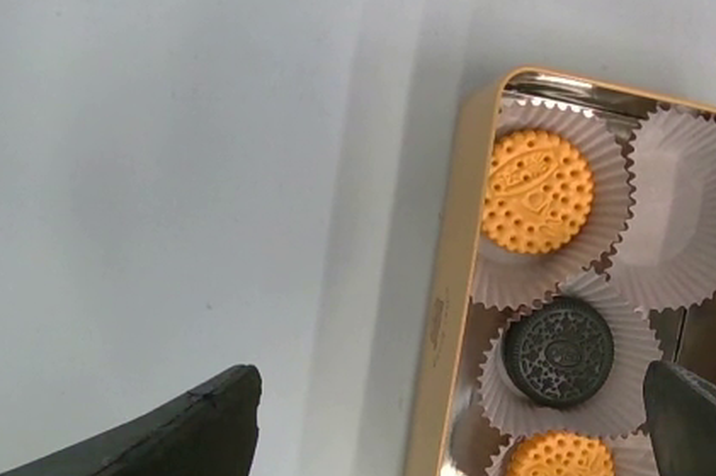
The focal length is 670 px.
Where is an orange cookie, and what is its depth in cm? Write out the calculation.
Pixel: (541, 184)
Endpoints: (531, 252), (548, 133)
Span in the image = √((548 - 531)² + (252 - 133)²) = 120 px
True span ≈ 4.5 cm
Distance = focal length × true span / span in the image = 670 × 4.5 / 120 = 25.1 cm
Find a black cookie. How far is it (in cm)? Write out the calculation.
Pixel: (560, 349)
Endpoints: (515, 382), (607, 328)
Span in the image = √((607 - 515)² + (382 - 328)²) = 107 px
True span ≈ 4.4 cm
Distance = focal length × true span / span in the image = 670 × 4.4 / 107 = 27.6 cm
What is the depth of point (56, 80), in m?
0.232
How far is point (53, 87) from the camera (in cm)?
23.2
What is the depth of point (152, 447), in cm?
9.7
